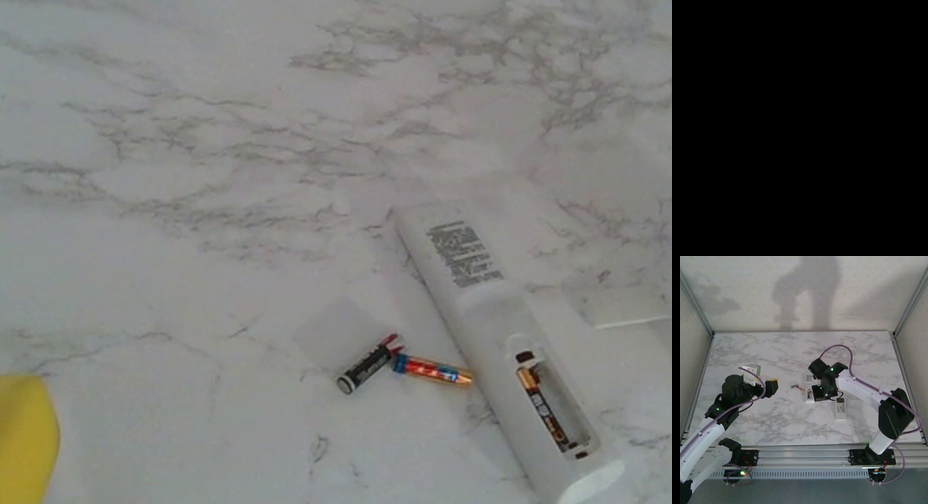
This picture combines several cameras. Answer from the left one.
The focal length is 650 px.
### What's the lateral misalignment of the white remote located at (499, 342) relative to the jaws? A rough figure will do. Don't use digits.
right by six centimetres

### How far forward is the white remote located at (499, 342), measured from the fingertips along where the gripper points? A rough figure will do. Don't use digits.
twenty centimetres

